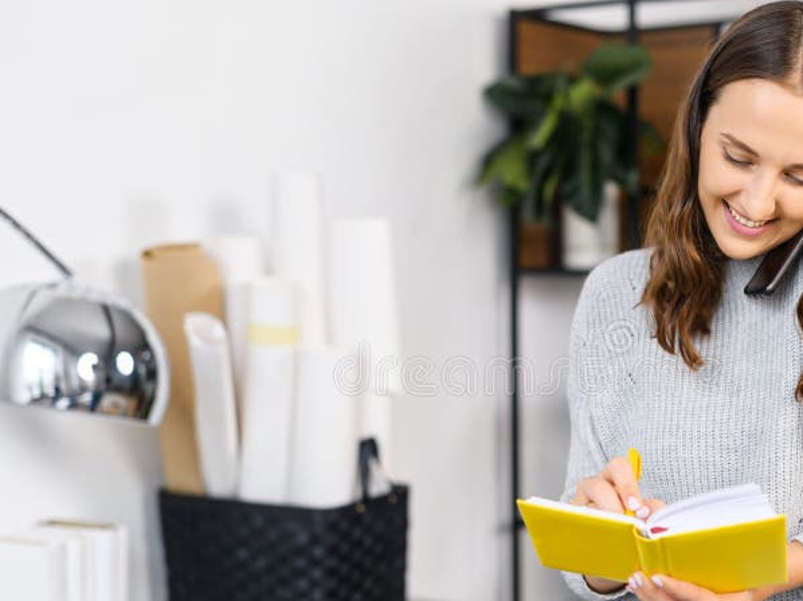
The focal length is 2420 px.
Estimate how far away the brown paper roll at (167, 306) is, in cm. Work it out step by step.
Opposite edges: (181, 242), (204, 491)
True size ≈ 34.3 cm
Size in the image = √((204 − 181)² + (491 − 242)²) = 250 px
Depth = focal length × true size / size in the image = 2420 × 34.3 / 250 = 332.0 cm
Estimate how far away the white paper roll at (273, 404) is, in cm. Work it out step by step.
Opposite edges: (275, 275), (259, 502)
True size ≈ 30.8 cm
Size in the image = √((275 − 259)² + (502 − 275)²) = 228 px
Depth = focal length × true size / size in the image = 2420 × 30.8 / 228 = 326.9 cm
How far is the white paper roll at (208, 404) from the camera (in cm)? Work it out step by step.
Opposite edges: (204, 312), (224, 497)
True size ≈ 25.2 cm
Size in the image = √((224 − 204)² + (497 − 312)²) = 186 px
Depth = focal length × true size / size in the image = 2420 × 25.2 / 186 = 327.9 cm
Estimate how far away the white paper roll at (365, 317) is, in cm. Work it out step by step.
Opposite edges: (373, 218), (371, 393)
True size ≈ 25.1 cm
Size in the image = √((373 − 371)² + (393 − 218)²) = 175 px
Depth = focal length × true size / size in the image = 2420 × 25.1 / 175 = 347.1 cm
